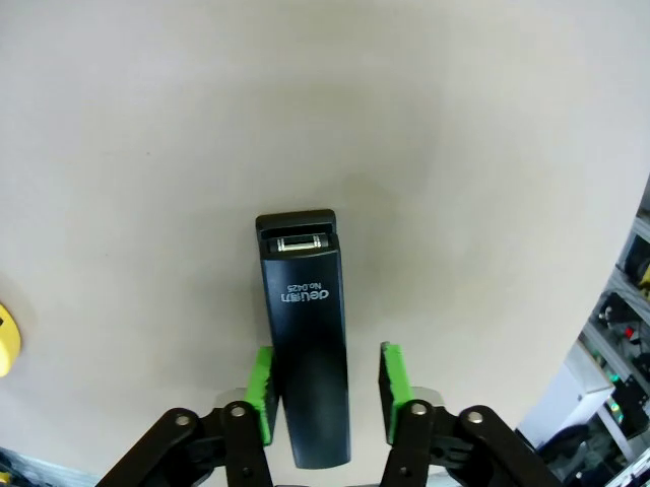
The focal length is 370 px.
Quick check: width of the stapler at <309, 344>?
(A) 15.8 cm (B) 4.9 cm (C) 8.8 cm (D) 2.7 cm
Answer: D
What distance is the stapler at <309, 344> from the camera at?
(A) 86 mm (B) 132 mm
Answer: B
